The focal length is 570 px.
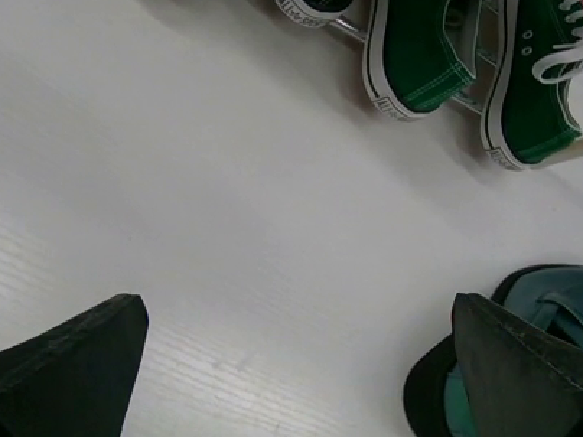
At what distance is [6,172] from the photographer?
1.034ft

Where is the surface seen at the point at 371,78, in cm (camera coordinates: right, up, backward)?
(6.0, 10.4, -42.3)

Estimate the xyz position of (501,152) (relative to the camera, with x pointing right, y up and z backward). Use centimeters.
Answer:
(17.8, 5.6, -47.2)

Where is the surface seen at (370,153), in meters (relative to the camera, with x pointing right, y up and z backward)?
(0.064, 0.052, -0.456)

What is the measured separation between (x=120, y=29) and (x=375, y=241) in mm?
235

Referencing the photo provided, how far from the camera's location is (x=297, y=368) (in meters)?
0.388

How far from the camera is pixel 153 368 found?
33.7 centimetres

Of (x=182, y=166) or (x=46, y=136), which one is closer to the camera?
(x=46, y=136)

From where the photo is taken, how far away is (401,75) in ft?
1.323

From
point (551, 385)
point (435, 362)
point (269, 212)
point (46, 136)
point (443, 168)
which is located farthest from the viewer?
point (443, 168)

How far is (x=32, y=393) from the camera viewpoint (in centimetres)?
9.4

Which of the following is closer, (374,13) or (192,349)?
(192,349)

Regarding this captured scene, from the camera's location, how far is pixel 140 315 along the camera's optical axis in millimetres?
151

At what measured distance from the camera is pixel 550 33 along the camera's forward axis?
472 mm

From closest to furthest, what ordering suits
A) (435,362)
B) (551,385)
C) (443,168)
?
(551,385) → (435,362) → (443,168)

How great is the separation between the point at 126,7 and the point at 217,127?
9.3cm

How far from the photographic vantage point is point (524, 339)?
0.103 metres

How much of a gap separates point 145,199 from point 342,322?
0.167m

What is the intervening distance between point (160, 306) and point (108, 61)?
154mm

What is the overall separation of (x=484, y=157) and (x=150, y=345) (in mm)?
355

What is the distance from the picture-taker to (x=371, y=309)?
43.0cm

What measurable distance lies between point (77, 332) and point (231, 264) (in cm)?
26.2
